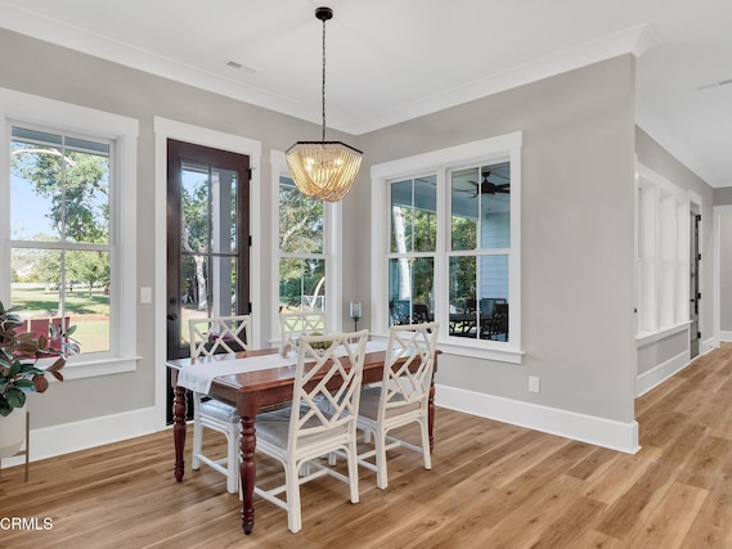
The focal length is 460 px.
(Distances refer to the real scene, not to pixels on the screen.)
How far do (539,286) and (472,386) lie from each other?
3.69 ft

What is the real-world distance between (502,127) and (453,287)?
1552 millimetres

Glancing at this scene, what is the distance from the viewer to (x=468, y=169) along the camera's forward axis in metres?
4.53

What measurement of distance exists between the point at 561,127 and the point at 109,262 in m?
3.72

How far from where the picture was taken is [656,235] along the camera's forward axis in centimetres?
545

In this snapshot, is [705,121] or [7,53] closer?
[7,53]

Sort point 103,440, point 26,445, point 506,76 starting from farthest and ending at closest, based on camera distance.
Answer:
point 506,76
point 103,440
point 26,445

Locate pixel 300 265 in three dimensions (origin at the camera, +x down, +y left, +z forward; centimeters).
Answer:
(-9, 69, 484)

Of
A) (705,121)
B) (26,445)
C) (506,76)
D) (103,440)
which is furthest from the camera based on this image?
(705,121)

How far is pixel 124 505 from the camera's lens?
248cm

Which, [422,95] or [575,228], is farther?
[422,95]

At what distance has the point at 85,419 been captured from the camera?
328 centimetres

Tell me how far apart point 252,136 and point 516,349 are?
3073 millimetres

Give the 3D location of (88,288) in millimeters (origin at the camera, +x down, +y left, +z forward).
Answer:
(107, 2097, 3412)

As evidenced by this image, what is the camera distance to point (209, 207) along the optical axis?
4059 mm

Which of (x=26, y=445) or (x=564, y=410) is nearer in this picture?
(x=26, y=445)

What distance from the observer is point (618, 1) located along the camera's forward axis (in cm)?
296

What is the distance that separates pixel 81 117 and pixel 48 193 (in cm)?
60

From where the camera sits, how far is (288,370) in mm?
2593

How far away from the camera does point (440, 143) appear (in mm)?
4582

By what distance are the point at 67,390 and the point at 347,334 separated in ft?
7.32

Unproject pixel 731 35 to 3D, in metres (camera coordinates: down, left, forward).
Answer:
(-1.67, -2.55, 3.33)

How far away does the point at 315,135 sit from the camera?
192 inches
